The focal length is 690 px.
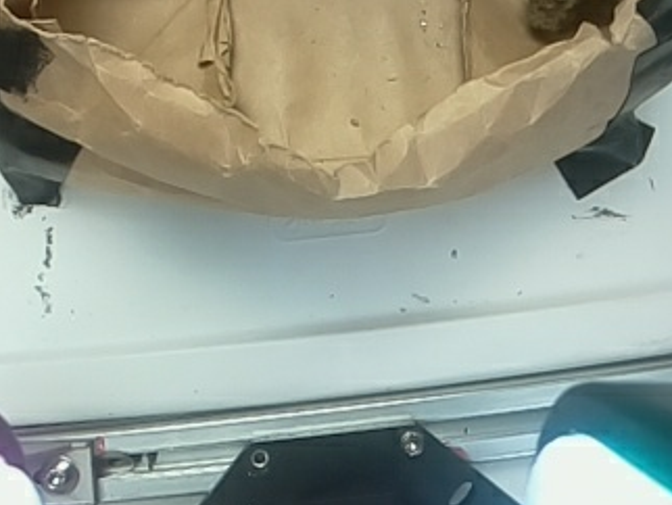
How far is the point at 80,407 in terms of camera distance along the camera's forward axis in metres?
0.284

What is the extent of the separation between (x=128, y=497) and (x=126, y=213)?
119 mm

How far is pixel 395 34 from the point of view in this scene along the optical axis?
11.86 inches

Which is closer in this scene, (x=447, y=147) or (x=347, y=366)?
(x=447, y=147)

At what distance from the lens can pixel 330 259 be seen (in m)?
0.295

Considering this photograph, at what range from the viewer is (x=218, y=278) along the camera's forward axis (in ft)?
0.953

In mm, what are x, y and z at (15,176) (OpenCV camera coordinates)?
(-133, -31, 273)

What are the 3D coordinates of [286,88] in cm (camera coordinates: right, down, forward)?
(-2.1, -7.1, 29.5)

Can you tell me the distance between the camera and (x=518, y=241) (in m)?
0.301

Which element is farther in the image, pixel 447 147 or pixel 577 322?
pixel 577 322

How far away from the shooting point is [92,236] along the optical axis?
286mm

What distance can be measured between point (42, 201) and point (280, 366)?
12.4 cm

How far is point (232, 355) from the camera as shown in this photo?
11.41 inches

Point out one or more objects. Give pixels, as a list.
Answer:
- paper bag (314, 165)

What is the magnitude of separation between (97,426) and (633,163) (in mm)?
255

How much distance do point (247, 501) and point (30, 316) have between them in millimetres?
119

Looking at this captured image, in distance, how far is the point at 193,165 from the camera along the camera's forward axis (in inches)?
6.57
